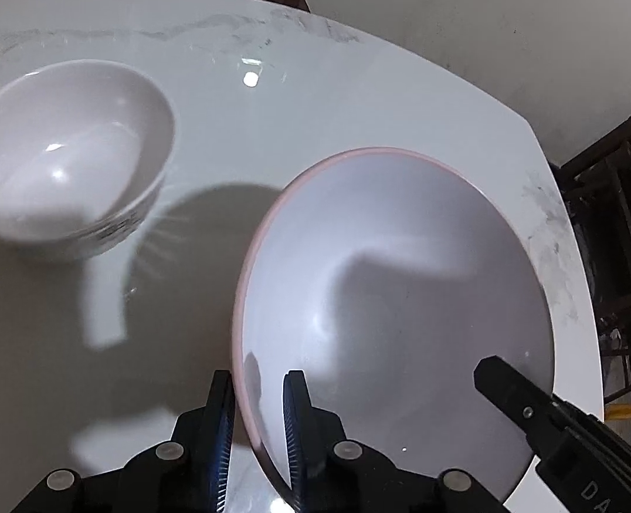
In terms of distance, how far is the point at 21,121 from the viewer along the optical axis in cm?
13.8

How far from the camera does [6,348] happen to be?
0.13 metres

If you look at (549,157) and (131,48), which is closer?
(131,48)

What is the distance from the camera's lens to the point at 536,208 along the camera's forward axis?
16.18 inches

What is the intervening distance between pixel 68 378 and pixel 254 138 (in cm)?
19.9

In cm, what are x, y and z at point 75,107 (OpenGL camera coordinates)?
(-13.2, 9.0, -16.1)

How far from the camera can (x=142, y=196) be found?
13.3 cm

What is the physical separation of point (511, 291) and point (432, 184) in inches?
2.69

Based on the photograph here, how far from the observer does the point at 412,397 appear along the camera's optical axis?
0.18 m

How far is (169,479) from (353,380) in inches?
5.13

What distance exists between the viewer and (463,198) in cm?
16.2

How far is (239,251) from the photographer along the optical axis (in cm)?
21.1

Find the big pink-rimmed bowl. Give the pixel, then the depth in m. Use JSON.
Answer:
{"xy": [392, 301], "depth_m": 0.190}

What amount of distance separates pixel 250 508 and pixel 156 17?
40.4cm

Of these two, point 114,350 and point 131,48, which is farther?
point 131,48

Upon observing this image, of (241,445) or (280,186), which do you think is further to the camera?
(280,186)

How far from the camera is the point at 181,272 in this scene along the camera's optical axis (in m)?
0.19

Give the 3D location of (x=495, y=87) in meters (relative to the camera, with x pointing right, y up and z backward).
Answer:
(0.737, 0.674, -1.201)
